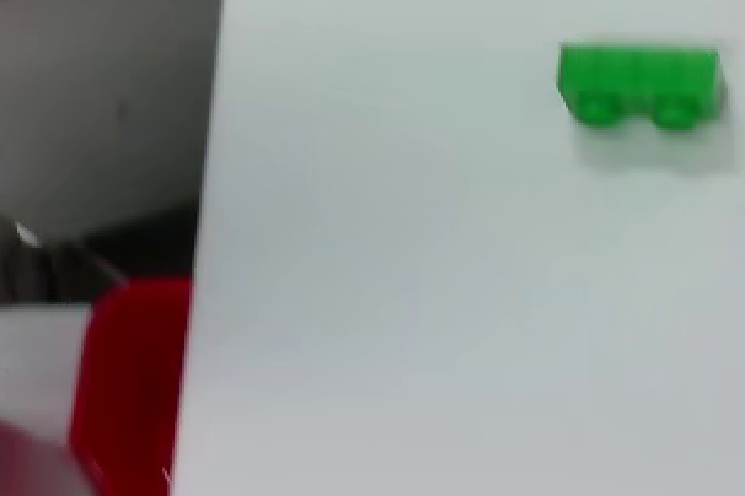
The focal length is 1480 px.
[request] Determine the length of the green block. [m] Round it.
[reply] 0.03m
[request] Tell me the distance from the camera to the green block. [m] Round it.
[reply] 0.30m
